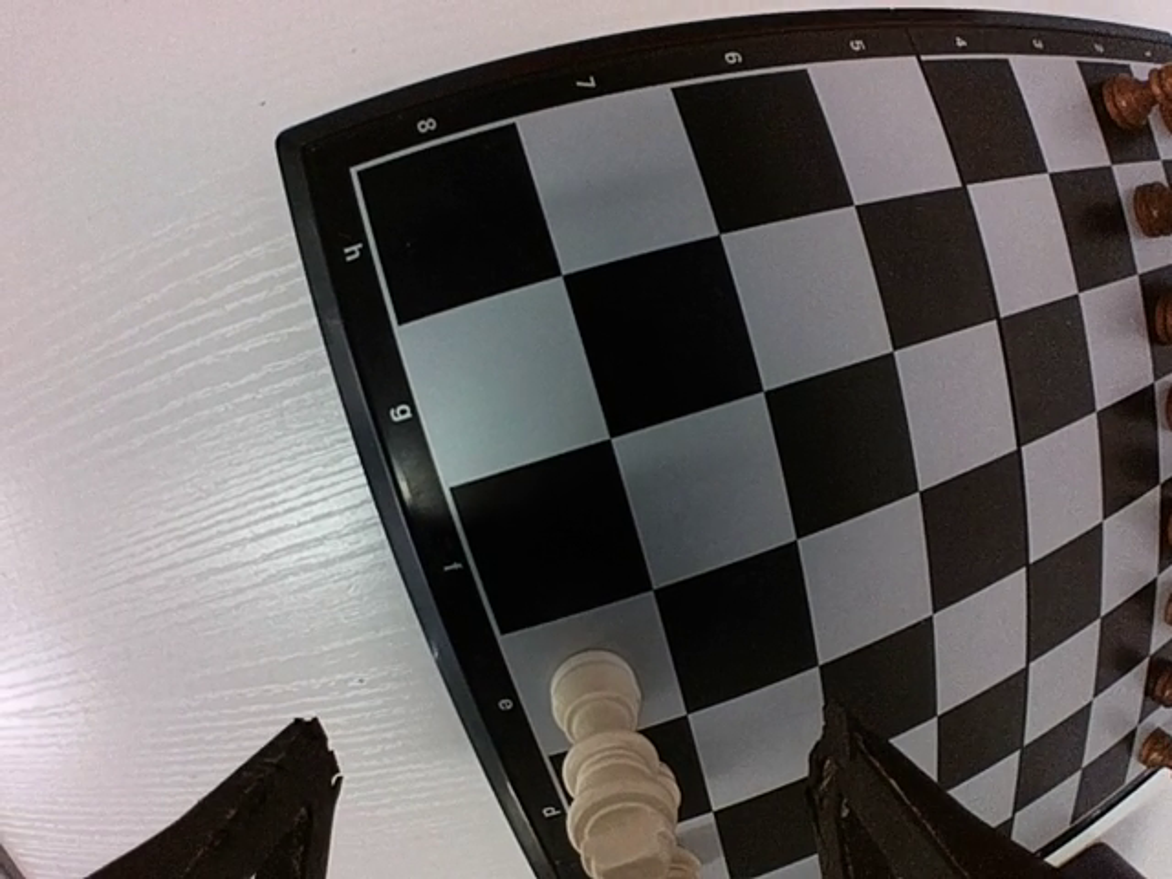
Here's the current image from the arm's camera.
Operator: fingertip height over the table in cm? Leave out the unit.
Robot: 4.6
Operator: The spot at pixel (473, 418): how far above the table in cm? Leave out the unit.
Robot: 1.5
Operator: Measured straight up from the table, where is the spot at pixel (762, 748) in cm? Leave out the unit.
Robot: 1.6
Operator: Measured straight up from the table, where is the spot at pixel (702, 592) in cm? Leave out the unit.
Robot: 1.6
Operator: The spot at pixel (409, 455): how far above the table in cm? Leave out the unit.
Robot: 1.5
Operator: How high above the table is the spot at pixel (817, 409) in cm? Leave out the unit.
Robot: 1.5
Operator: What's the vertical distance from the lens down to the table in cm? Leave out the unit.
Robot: 13.1
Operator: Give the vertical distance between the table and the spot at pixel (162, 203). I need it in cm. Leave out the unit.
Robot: 0.0
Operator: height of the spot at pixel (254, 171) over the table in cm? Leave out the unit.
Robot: 0.0
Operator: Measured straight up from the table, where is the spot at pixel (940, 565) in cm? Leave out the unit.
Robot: 1.6
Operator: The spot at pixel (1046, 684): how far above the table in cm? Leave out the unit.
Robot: 1.6
